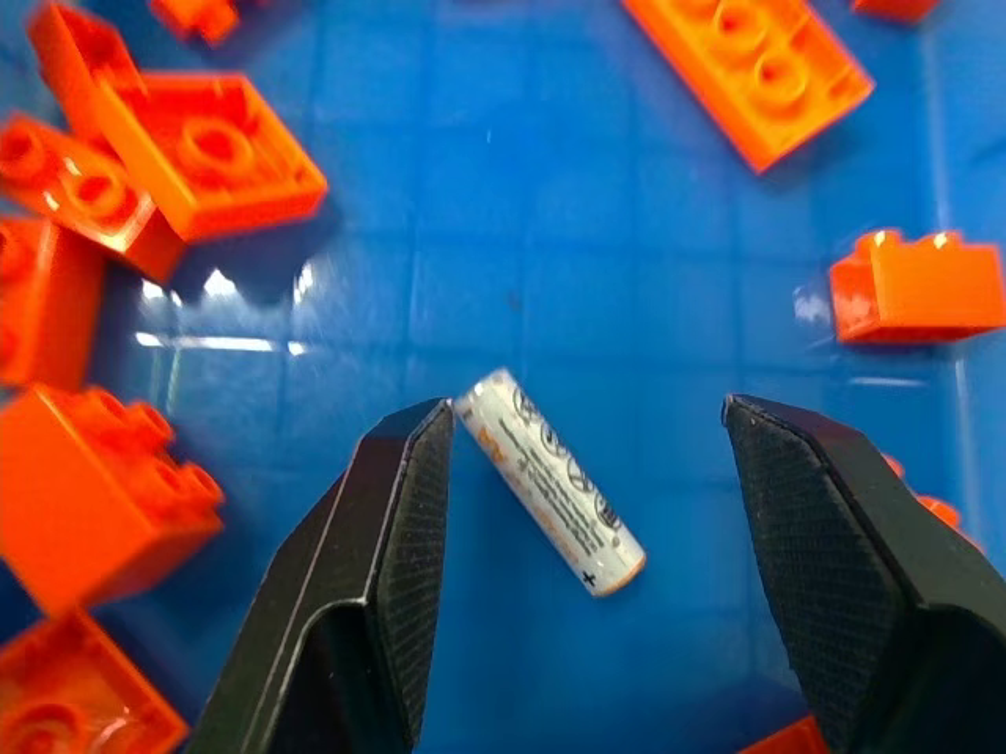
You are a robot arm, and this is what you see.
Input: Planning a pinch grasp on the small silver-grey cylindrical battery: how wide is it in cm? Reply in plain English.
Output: I'd put it at 1.3 centimetres.
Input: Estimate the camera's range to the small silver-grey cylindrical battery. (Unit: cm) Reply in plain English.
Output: 11.8 centimetres or so.
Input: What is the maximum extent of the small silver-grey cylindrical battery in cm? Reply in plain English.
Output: Approximately 4.8 centimetres.
